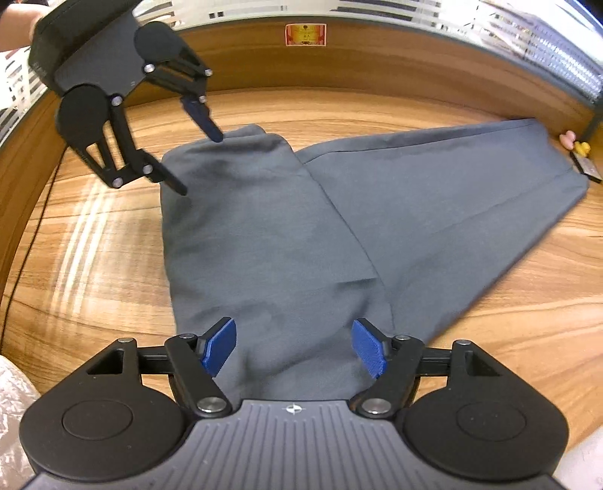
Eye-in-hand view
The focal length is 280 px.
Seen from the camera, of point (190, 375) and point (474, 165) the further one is point (474, 165).
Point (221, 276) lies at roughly 228 mm from the camera.
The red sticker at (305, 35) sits 290 mm from the camera.
